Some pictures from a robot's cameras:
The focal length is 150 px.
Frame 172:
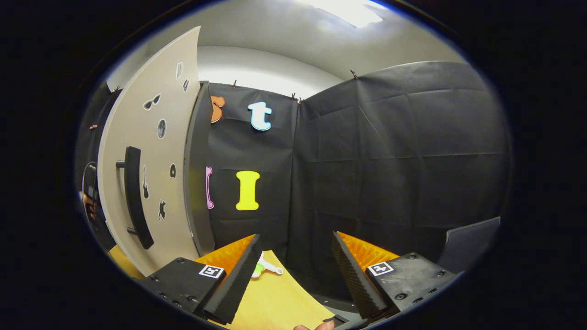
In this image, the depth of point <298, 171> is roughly 23.3 cm.
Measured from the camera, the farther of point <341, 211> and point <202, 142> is point <341, 211>.
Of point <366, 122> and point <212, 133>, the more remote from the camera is point <212, 133>.
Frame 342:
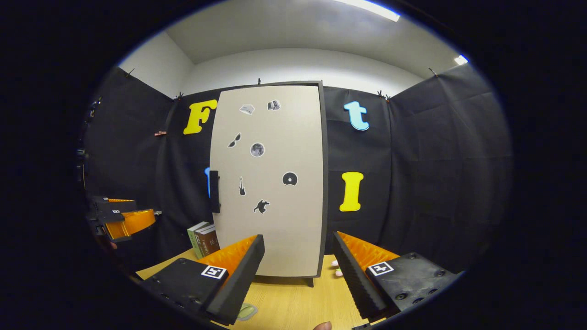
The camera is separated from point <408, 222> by 15.1 cm.
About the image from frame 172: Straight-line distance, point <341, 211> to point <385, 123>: 12.1 cm.
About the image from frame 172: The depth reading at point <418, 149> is 9.4 cm.
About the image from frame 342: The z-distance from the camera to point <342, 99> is 19.8 cm.
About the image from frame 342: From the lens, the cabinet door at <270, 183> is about 8.6 cm away.
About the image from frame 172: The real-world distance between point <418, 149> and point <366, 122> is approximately 6.6 cm.
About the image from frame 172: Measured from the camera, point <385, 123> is 12.0 cm away.
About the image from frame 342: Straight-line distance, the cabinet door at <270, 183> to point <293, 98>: 6.4 cm.
